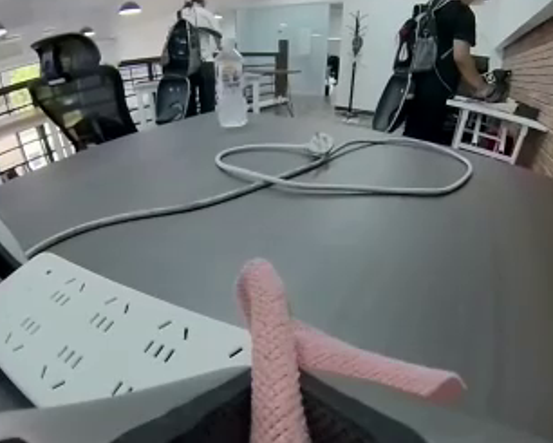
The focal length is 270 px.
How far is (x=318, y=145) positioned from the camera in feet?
1.350

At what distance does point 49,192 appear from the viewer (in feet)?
1.138

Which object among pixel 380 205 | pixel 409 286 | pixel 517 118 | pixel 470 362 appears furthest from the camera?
pixel 517 118

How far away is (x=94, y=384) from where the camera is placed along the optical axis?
0.329 ft

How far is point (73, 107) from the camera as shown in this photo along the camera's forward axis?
1.035 meters

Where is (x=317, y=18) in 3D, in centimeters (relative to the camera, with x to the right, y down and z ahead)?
(76.3, -383.3, 446.5)

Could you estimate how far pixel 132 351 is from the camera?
0.384ft

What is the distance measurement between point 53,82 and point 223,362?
1.370 meters

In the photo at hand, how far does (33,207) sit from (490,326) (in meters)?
0.525

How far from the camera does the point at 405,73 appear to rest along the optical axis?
1639 mm

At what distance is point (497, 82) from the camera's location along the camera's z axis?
225.5 cm

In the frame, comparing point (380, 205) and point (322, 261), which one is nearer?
point (322, 261)

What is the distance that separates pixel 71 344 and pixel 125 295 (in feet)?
0.137

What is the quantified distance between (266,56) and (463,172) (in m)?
5.466

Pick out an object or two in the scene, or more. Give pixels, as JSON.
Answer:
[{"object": "pink cloth", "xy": [279, 378]}]

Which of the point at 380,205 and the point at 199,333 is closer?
the point at 199,333

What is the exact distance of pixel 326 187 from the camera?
328mm

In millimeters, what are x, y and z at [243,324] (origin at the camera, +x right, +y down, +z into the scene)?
(-22, 67, 169)
